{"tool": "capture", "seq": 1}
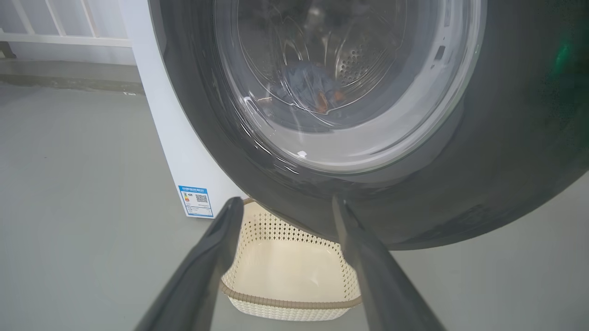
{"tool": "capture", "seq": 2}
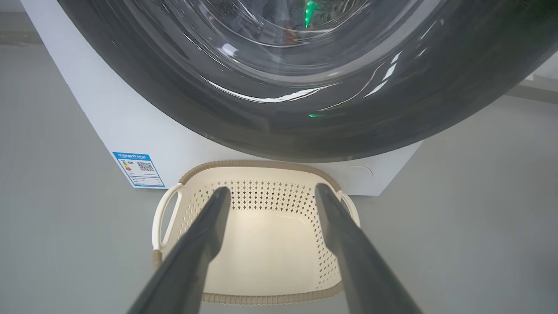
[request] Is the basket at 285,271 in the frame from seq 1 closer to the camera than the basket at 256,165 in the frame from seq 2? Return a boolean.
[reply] False
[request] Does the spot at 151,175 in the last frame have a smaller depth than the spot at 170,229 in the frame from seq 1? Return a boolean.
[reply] True
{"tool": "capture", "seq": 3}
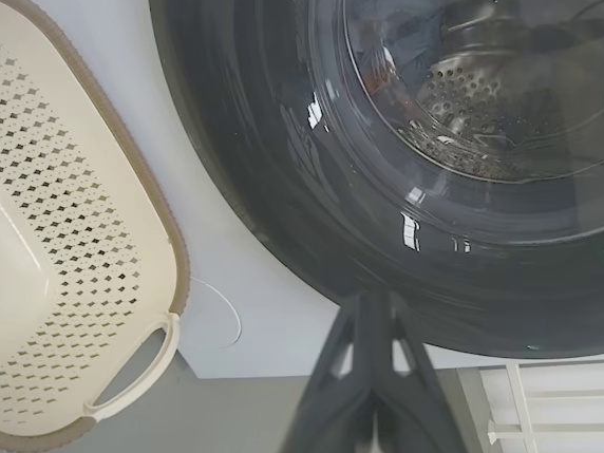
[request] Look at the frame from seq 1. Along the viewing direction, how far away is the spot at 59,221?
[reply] About 54.4 cm
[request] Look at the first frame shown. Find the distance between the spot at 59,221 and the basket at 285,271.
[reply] About 58.8 cm
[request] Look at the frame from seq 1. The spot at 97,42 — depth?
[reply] About 99.4 cm
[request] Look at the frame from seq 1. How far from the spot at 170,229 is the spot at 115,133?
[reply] About 55.6 cm
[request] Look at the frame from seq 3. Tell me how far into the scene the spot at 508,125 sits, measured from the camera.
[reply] About 36.7 cm
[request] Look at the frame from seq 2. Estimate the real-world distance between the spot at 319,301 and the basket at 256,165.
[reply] About 25.8 cm
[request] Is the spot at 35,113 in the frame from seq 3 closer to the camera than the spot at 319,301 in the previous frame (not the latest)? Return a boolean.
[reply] False
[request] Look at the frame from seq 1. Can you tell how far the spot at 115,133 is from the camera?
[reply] About 85.7 cm
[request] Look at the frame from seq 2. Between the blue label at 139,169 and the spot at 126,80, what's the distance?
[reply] About 22.7 cm
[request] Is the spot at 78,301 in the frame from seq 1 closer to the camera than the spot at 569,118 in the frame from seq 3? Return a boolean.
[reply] False
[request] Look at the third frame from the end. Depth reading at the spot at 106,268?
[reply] About 47.1 cm
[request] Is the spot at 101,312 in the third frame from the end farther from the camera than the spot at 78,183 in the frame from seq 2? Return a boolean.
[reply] False
